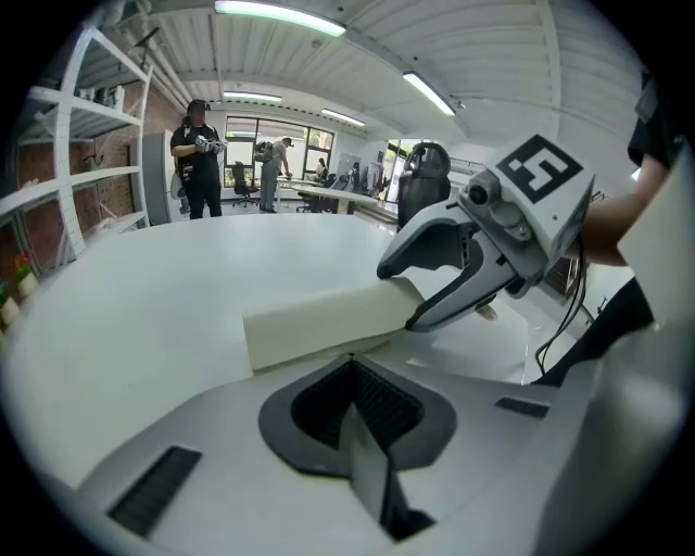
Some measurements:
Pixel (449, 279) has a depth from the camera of 11.3 inches.
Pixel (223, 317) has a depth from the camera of 5.2 inches.
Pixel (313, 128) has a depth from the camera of 164.6 inches.
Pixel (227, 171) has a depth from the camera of 143.1 inches.
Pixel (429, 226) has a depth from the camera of 6.0 inches.
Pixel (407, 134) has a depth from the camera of 142.5 inches.
